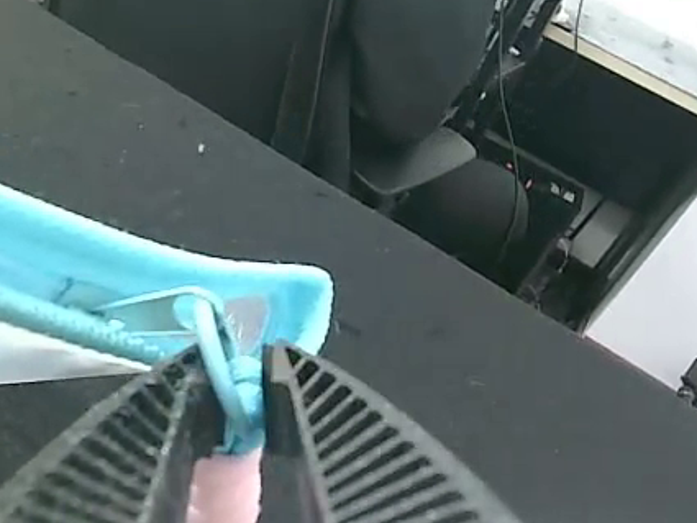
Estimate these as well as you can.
### Give me the range from the camera to the point at (x=13, y=230).
A: 12 cm
B: 20 cm
A: 12 cm

### Measure the straight-line distance from the point at (x=479, y=395) to the point at (x=53, y=107).
A: 58 cm
B: 235 cm
C: 117 cm
D: 29 cm
D: 29 cm

### Depth estimate for the point at (x=168, y=397), please.
A: 7 cm
B: 19 cm
C: 31 cm
D: 12 cm
D: 12 cm

### Estimate the distance that separates the point at (x=13, y=230) and the point at (x=168, y=397). Report lengths in centimetres.
4 cm

### What's the camera's distance to the point at (x=45, y=505)?
A: 32 cm
B: 17 cm
C: 9 cm
C: 9 cm

### How do the point at (x=53, y=107) and the point at (x=120, y=271) compare, which is closer to the camera?
A: the point at (x=53, y=107)
B: the point at (x=120, y=271)
B: the point at (x=120, y=271)

### How far does the camera sit from the point at (x=479, y=395)?
A: 23 cm
B: 37 cm
B: 37 cm

### Can you tell how far the point at (x=335, y=400) is from the camera?
A: 20 cm
B: 12 cm
C: 34 cm
B: 12 cm

